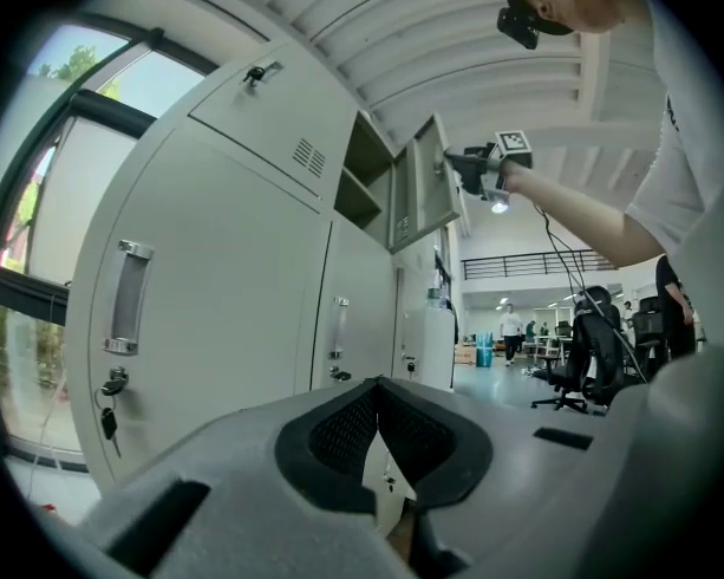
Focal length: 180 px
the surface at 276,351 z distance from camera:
0.232 meters.
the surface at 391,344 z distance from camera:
0.493 meters.
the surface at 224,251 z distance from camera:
0.185 meters.
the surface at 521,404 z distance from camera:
1.358 meters.
